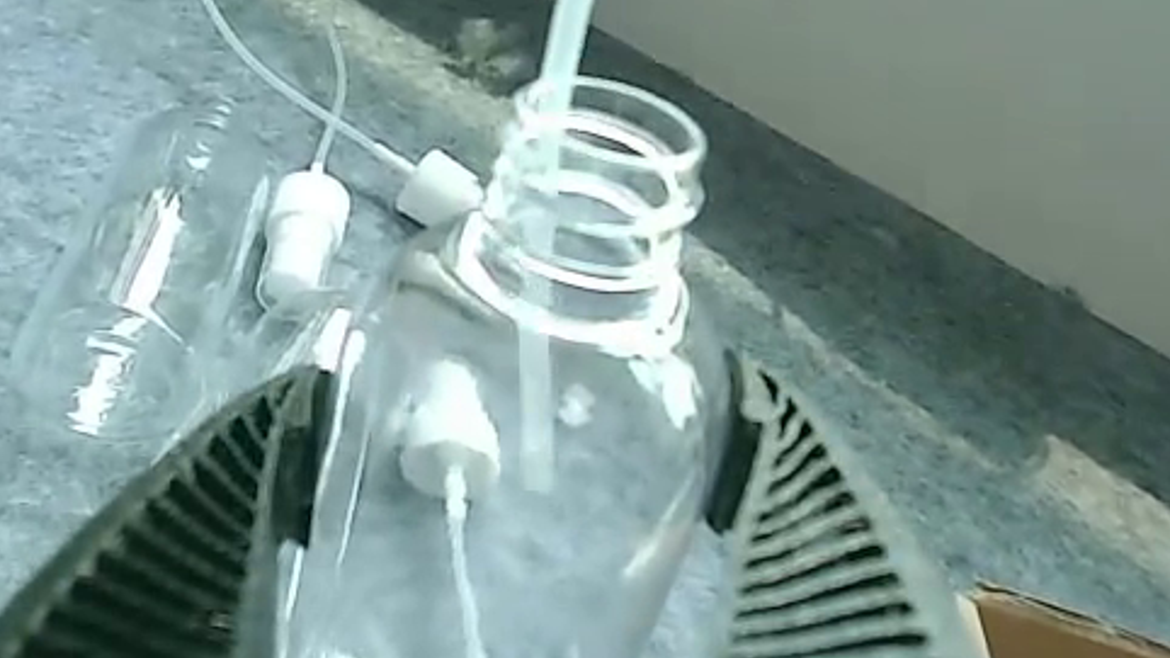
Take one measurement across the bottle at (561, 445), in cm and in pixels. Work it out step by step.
True size ≈ 4.5 cm
Opposite edges: (335, 397), (710, 478)
Size in pixels = √((710 - 335)² + (478 - 397)²) = 384 px
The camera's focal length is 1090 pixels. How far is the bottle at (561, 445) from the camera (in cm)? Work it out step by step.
Depth = focal length · true size / size in pixels = 1090 · 4.5 / 384 = 12.8 cm
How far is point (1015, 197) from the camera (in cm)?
43.5
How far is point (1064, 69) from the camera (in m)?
0.411
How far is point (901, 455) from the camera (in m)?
0.328
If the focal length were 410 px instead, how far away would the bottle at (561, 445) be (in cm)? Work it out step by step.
Depth = focal length · true size / size in pixels = 410 · 4.5 / 384 = 4.8 cm
